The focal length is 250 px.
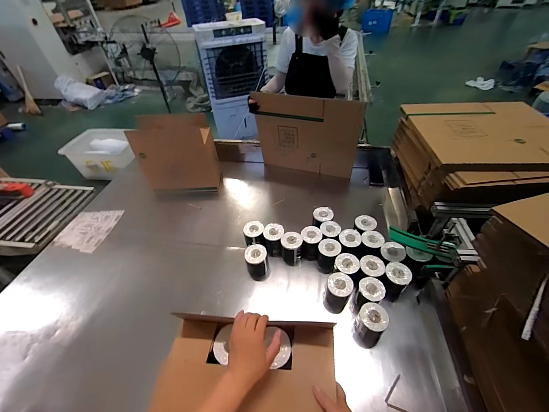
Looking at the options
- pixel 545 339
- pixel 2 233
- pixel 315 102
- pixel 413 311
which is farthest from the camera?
pixel 2 233

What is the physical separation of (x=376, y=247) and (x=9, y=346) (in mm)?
1492

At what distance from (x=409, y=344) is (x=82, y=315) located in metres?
1.340

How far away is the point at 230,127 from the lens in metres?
2.672

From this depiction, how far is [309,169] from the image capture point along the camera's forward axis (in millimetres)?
1443

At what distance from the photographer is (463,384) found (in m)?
0.693

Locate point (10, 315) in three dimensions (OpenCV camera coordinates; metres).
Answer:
(-1.096, 0.453, 1.018)

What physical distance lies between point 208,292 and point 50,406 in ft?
1.909

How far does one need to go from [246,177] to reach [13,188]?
1.693 m

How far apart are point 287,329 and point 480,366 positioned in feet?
1.876

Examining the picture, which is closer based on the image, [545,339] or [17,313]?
[545,339]

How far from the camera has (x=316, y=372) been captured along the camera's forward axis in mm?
554

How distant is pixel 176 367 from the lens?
559mm

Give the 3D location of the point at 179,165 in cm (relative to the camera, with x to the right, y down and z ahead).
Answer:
(-52.8, -22.7, 136.4)

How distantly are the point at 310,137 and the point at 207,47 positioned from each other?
1.492 metres

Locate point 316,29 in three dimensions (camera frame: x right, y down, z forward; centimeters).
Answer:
(19.4, -81.3, 112.9)

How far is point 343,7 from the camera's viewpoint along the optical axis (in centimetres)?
98.5

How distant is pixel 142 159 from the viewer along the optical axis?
1318 mm

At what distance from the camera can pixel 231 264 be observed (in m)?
1.117

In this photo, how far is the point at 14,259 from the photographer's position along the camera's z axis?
1.779 m

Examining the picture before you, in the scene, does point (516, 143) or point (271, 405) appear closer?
point (271, 405)

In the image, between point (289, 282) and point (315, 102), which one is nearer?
point (289, 282)

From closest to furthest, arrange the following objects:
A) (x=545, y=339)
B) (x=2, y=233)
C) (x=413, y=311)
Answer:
(x=545, y=339) < (x=413, y=311) < (x=2, y=233)
